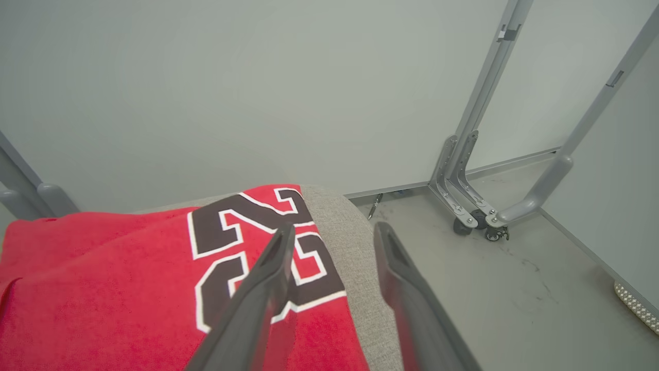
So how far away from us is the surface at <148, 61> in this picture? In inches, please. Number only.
14.2
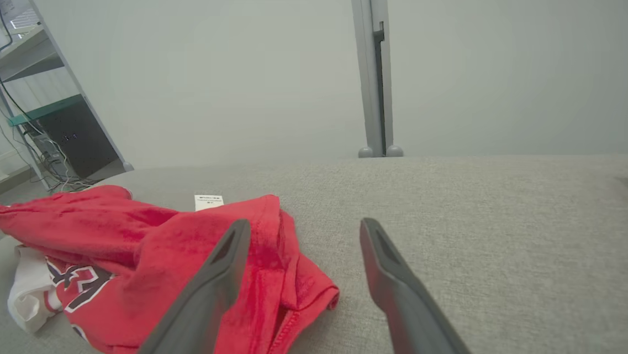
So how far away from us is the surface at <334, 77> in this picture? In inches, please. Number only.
25.5
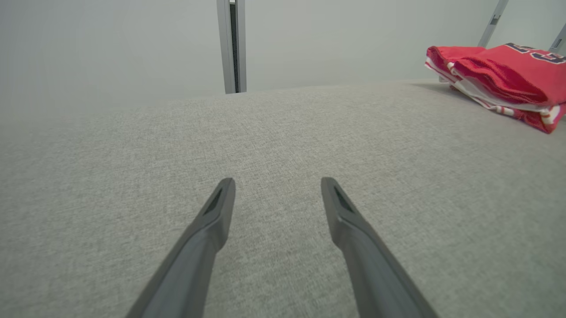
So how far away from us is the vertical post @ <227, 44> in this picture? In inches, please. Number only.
21.8
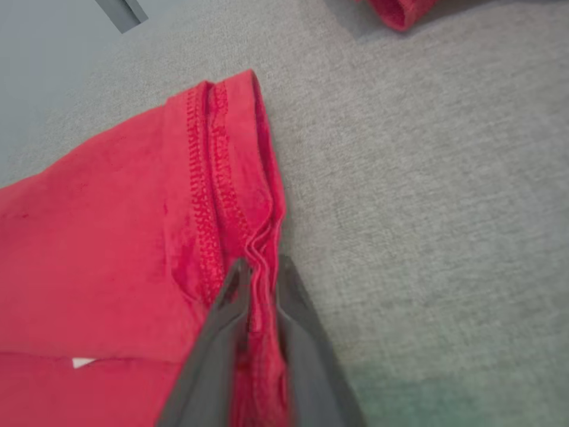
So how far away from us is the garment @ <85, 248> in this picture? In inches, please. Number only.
4.4
